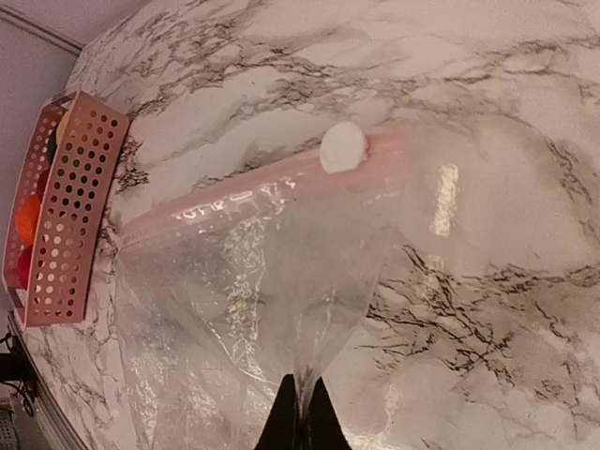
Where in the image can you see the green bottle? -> The camera can't see the green bottle from here.
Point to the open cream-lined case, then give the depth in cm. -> I can't find the open cream-lined case in this picture.
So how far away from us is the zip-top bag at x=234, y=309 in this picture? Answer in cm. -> About 22.3 cm.
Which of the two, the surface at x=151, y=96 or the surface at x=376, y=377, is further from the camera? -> The surface at x=151, y=96.
